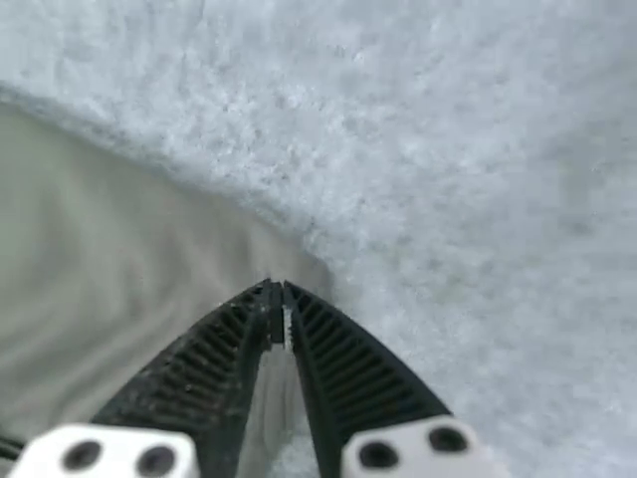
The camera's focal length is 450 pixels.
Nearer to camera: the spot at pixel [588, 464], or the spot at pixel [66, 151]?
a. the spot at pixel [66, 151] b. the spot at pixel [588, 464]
a
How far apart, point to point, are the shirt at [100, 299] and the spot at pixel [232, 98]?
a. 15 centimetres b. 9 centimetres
b
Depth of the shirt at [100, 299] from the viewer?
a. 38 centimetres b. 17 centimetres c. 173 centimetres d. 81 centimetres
b
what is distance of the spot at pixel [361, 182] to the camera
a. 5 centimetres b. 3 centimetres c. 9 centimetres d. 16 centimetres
d
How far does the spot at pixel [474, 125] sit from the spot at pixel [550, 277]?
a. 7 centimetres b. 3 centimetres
a
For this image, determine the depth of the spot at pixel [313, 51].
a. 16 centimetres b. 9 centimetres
a
